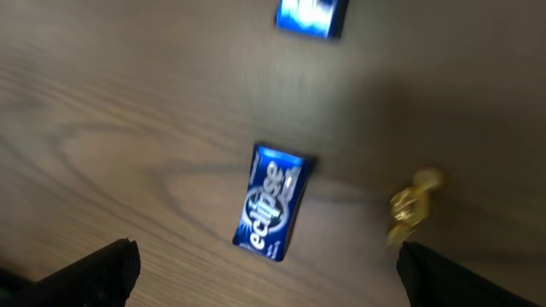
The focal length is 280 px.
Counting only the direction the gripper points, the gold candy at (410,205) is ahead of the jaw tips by 6 cm.
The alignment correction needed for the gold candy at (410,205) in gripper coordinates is 8 cm to the right and 3 cm down.
